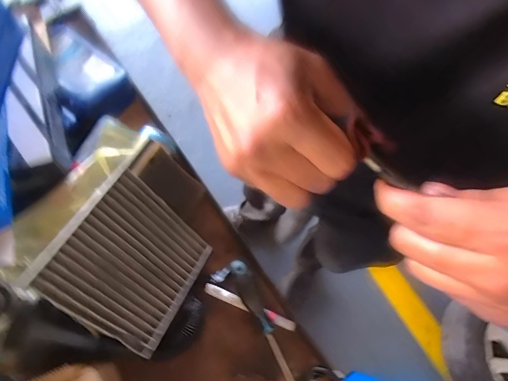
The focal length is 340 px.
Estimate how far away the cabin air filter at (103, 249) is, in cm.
46.8
